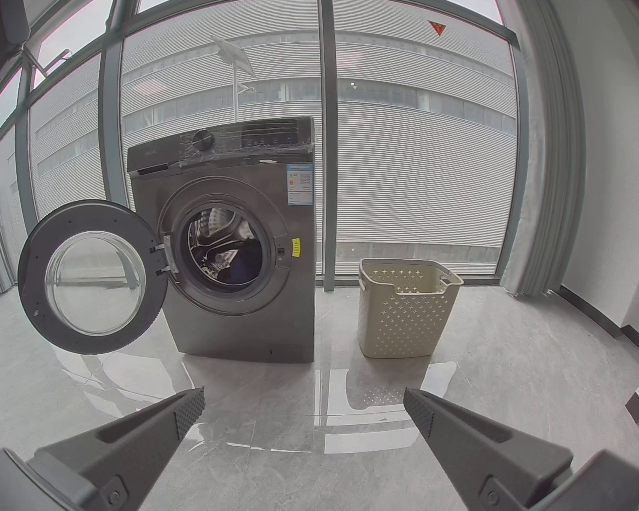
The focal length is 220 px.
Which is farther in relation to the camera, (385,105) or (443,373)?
(385,105)

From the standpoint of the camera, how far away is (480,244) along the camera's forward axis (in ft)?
4.919

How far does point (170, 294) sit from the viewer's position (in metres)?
0.668

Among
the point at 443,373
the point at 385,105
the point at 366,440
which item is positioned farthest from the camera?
the point at 385,105

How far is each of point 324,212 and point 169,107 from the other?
122.8cm

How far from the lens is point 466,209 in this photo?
139.8 centimetres

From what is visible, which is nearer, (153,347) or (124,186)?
(153,347)

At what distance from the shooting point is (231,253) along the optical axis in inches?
26.91

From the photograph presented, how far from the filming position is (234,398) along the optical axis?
608 mm

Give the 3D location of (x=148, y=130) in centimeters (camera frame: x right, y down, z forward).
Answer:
(-111.6, -88.4, 110.7)

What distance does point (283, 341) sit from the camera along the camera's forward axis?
2.417 feet

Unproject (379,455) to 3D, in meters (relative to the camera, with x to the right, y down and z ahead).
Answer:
(0.182, 0.544, 0.444)

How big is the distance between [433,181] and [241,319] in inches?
54.21

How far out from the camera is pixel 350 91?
108.0 centimetres

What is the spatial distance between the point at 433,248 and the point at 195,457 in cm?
171.6

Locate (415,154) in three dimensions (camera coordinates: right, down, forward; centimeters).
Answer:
(59.3, -62.7, 125.1)

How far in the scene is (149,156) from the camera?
509 mm

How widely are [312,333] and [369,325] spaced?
21.9cm

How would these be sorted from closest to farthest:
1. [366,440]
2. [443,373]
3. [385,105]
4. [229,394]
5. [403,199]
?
[366,440]
[229,394]
[443,373]
[385,105]
[403,199]

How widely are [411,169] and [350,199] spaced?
0.428 meters

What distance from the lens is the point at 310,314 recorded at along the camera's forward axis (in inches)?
27.47

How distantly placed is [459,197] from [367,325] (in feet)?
3.855

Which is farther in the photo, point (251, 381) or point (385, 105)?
point (385, 105)
